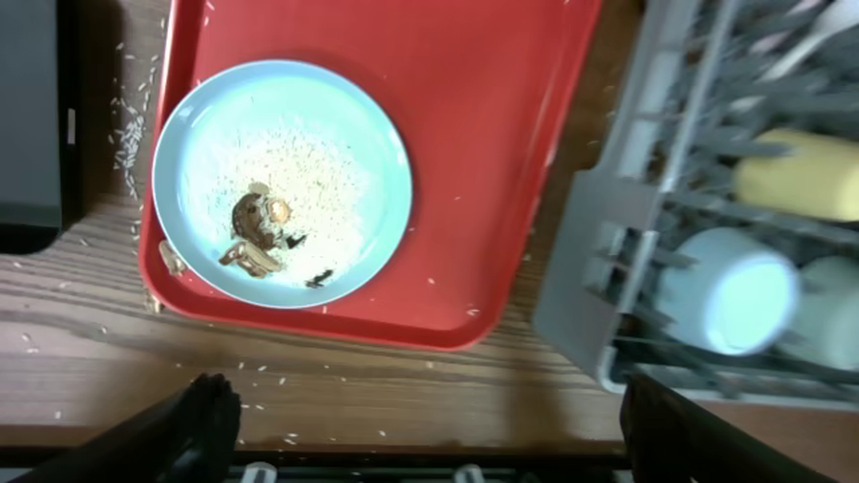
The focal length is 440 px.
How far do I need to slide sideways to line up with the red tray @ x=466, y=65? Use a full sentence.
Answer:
Measured sideways from the fingers, the position of the red tray is 29 mm right.
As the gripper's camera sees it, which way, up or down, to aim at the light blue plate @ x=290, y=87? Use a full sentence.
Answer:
In the gripper's camera frame, the direction toward the light blue plate is up.
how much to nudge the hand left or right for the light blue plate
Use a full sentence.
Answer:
The arm's lateral step to align the jaws with the light blue plate is 103 mm left.
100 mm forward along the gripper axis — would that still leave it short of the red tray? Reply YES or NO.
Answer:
YES.
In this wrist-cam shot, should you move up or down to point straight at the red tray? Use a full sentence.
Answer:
As shown by the wrist cam, the gripper reaches the red tray in aim by moving up.
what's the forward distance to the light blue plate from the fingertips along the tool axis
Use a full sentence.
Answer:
Counting only the direction the gripper points, the light blue plate is ahead of the jaw tips by 267 mm.
